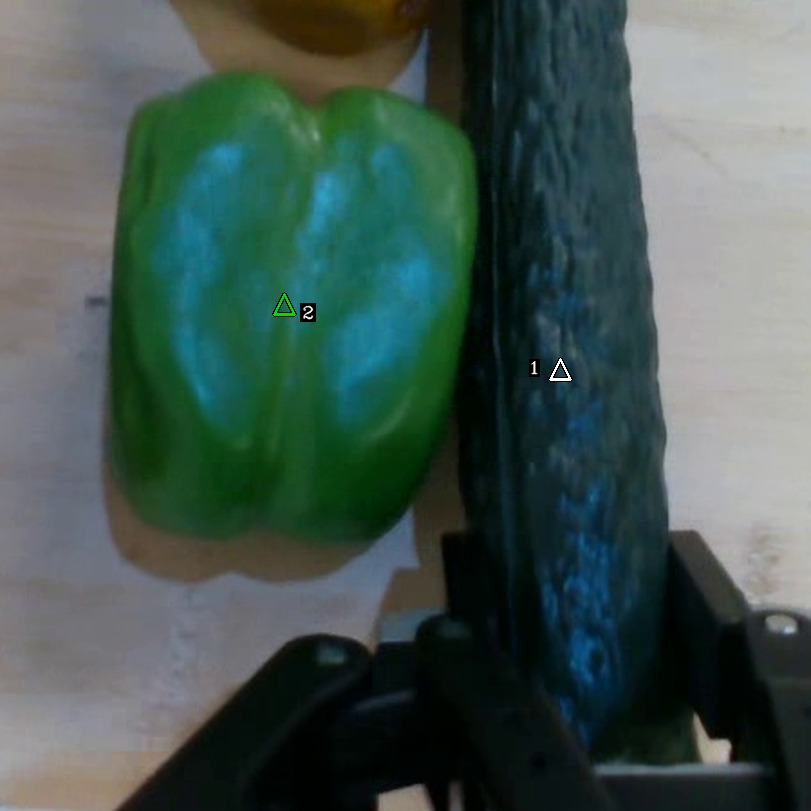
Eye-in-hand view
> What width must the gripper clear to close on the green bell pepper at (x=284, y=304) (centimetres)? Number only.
5.8
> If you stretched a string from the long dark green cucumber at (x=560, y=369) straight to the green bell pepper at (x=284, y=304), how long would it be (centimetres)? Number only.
4.6
